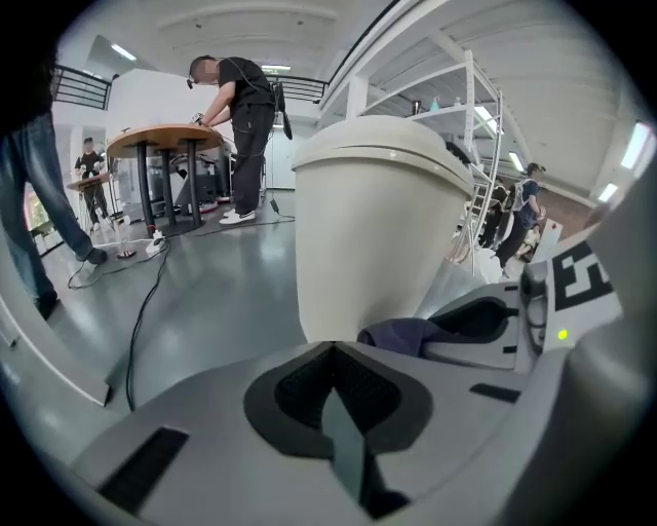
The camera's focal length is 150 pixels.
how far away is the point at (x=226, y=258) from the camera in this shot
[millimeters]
677

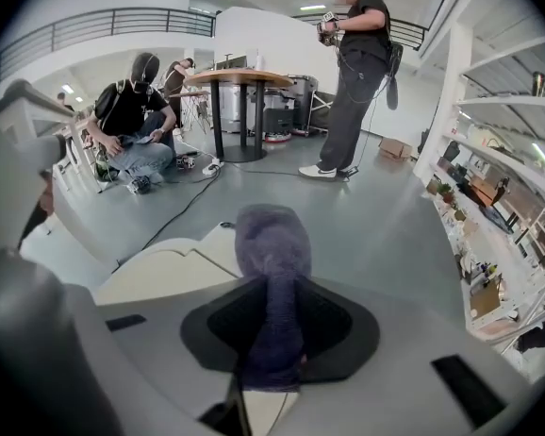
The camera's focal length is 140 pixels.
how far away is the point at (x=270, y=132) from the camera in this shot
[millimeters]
1734

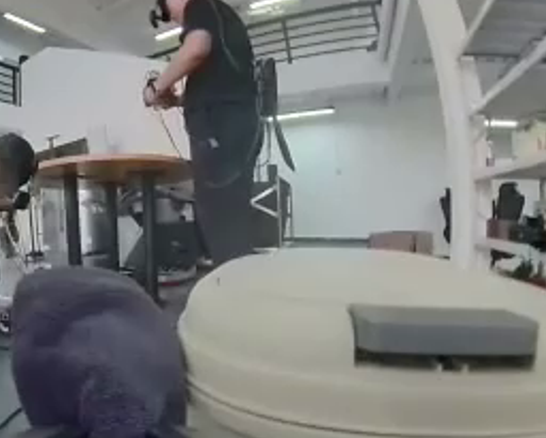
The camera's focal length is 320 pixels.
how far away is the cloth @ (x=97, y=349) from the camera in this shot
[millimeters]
90

